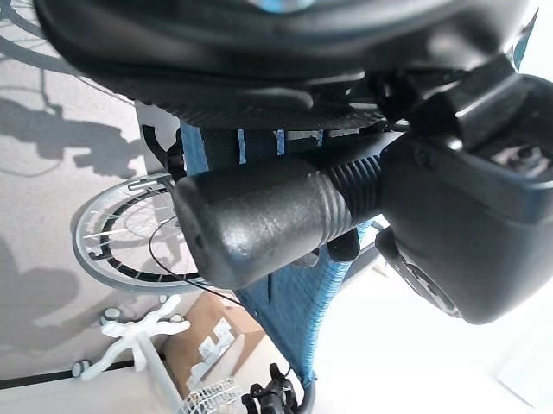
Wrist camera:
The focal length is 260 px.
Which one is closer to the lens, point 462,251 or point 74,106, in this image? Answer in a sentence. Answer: Between point 462,251 and point 74,106, the one closer to the camera is point 462,251.
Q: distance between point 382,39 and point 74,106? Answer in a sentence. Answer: As the crow flies, point 382,39 to point 74,106 is 96.6 centimeters.
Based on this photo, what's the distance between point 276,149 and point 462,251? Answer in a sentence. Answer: Point 462,251 lies at a distance from point 276,149 of about 7.6 centimeters.
